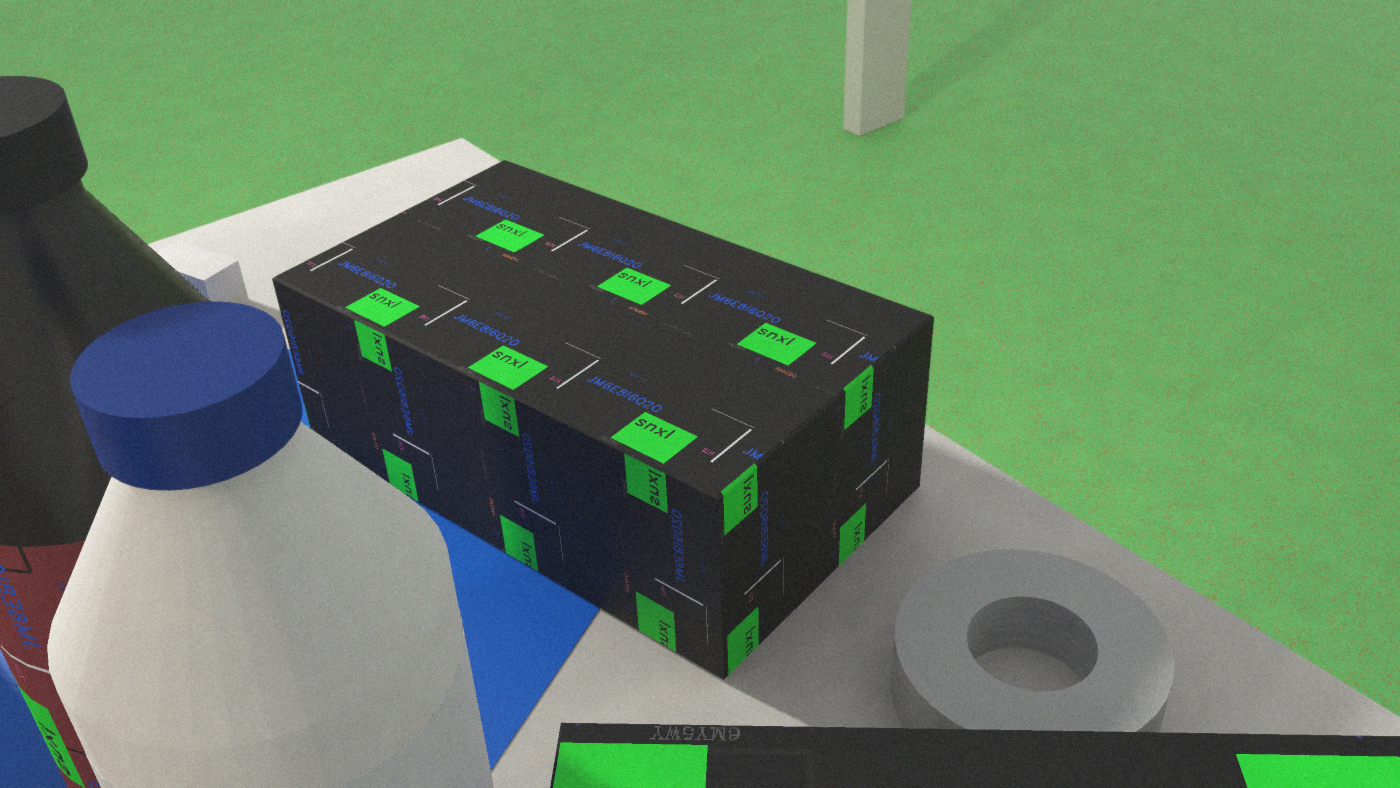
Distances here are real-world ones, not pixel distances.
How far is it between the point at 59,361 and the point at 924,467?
10.31 inches

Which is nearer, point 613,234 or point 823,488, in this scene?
point 823,488

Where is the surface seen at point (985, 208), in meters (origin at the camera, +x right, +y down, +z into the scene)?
(0.520, -0.338, 2.420)

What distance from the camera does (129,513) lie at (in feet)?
0.643

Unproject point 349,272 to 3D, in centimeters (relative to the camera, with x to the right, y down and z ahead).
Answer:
(-10.6, -3.7, 40.0)

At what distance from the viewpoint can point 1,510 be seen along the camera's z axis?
0.776 feet

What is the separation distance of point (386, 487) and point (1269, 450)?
5.951ft

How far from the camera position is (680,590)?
0.340 metres

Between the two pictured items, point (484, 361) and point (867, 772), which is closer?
point (867, 772)

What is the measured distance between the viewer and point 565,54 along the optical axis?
3.087 meters

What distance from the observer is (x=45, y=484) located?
234 mm

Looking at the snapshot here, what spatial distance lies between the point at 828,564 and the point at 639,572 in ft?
0.191

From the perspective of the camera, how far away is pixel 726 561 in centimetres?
32.5

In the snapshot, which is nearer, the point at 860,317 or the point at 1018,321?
the point at 860,317

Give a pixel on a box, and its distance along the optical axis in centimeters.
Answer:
[616, 399], 34.3 centimeters

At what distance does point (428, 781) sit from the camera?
0.736 feet

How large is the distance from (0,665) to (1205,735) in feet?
1.006

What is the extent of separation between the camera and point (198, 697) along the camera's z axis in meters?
0.195
